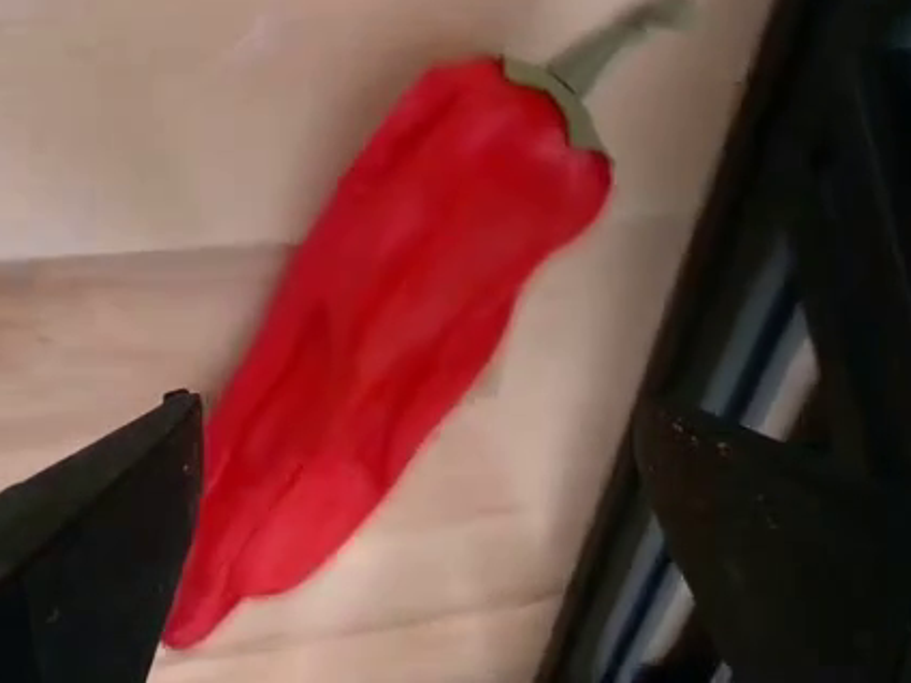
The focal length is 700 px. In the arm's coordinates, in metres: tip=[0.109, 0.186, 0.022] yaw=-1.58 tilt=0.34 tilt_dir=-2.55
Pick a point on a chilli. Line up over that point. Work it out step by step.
Chilli: at (394, 318)
Going straight down, the gripper lands at: (418, 381)
Error right in the picture ≈ -0.005 m
Error up in the picture ≈ 0.013 m
Picture right, in the arm's axes = (cos(yaw), sin(yaw)) = (cos(-1.58), sin(-1.58)) = (-0.009, -1.000)
Picture up, in the arm's axes = (-sin(yaw), cos(yaw)) = (1.000, -0.009)
Move = error right × picture right + error up × picture up = -0.005 × (-0.009, -1.000) + 0.013 × (1.000, -0.009) = (0.013, 0.005) m
Target = tip + move = (0.109, 0.186) + (0.013, 0.005) = (0.122, 0.191) m
Length of the move = √(0.013² + 0.005²) = 0.014 m
Lined up to begin with (within 0.02 m)? 0.014 < 0.02, so yes
